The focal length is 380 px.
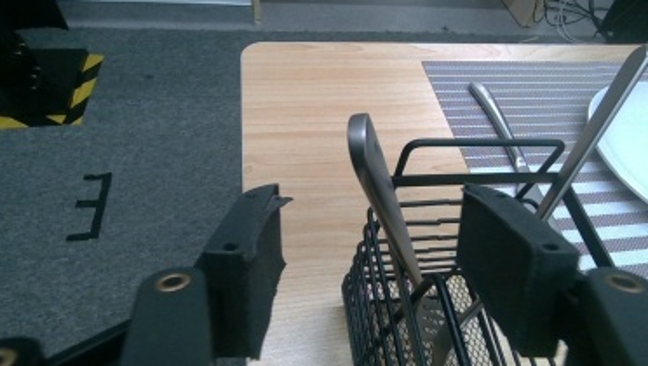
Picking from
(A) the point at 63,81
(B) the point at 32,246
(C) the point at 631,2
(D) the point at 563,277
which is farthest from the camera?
(C) the point at 631,2

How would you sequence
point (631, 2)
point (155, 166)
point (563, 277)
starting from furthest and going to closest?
1. point (631, 2)
2. point (155, 166)
3. point (563, 277)

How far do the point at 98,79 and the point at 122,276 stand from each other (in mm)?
684

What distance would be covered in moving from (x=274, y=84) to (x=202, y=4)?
4.021ft

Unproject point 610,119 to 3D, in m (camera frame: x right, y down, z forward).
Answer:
(0.105, -0.023, 0.136)

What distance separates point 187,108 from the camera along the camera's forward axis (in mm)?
1154

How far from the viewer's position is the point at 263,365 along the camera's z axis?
22.2 centimetres

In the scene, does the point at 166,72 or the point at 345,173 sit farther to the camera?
the point at 166,72

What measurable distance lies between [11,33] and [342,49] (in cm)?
107.8

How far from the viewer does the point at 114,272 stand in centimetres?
84.8

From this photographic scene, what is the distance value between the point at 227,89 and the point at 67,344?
800 mm

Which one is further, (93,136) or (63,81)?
(63,81)

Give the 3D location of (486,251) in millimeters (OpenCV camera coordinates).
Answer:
(37, 16, 85)

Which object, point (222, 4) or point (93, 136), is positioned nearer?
point (93, 136)

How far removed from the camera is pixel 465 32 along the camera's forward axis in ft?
5.08

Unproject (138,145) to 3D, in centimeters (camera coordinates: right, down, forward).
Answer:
(-51.3, -10.3, 105.6)

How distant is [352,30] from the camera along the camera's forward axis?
1475 mm

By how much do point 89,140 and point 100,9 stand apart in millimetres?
638

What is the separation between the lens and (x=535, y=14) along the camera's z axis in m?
1.58

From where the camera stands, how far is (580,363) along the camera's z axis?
0.06 meters

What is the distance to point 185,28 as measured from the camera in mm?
1382

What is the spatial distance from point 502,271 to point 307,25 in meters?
1.52

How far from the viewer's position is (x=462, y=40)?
1513 millimetres
